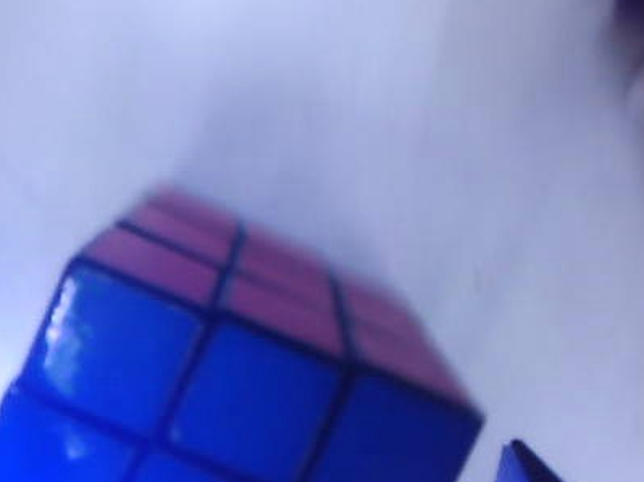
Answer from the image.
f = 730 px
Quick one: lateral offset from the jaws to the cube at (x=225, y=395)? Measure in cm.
0.1 centimeters to the right.
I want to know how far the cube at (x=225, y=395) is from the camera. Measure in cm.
9.3 centimeters.
